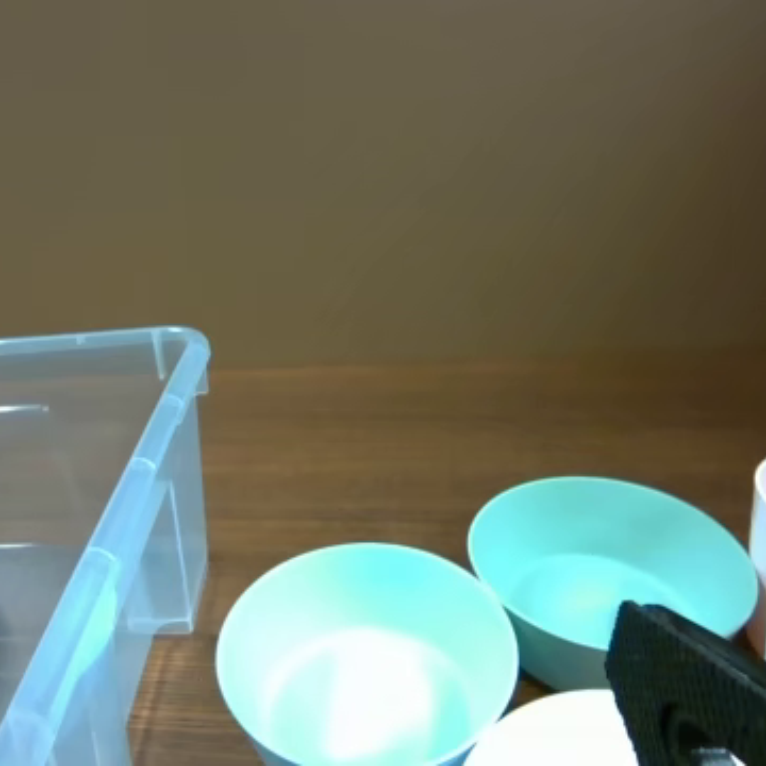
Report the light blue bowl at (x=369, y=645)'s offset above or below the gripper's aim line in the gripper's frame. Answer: down: 178 millimeters
